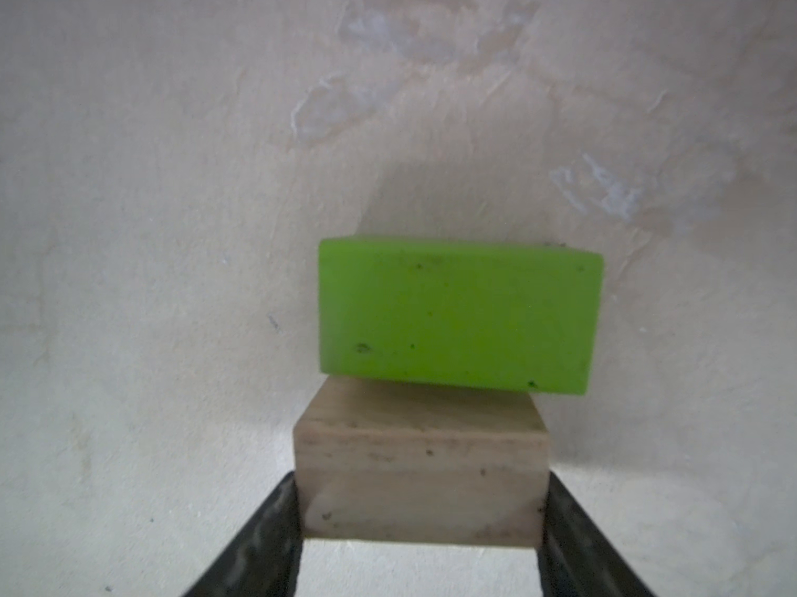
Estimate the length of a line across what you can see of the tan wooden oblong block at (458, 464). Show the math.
Actual size ≈ 5.8 cm
Opposite edges: (295, 455), (548, 469)
Size in pixels = sqrt((548 - 295)^2 + (469 - 455)^2) = 253 px
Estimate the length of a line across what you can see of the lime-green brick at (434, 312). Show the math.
Actual size ≈ 6.0 cm
Opposite edges: (319, 306), (596, 322)
Size in pixels = sqrt((596 - 319)^2 + (322 - 306)^2) = 277 px
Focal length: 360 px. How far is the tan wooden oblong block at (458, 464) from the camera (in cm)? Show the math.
Distance = focal length * actual size / size in pixels = 360 * 5.8 / 253 = 8.3 cm
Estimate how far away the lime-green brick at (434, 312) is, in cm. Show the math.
Distance = focal length * actual size / size in pixels = 360 * 6.0 / 277 = 7.8 cm
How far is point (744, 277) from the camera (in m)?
0.10
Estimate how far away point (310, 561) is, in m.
0.13
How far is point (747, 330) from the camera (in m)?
0.10
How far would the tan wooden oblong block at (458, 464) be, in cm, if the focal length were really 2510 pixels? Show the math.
Distance = focal length * actual size / size in pixels = 2510 * 5.8 / 253 = 57.5 cm
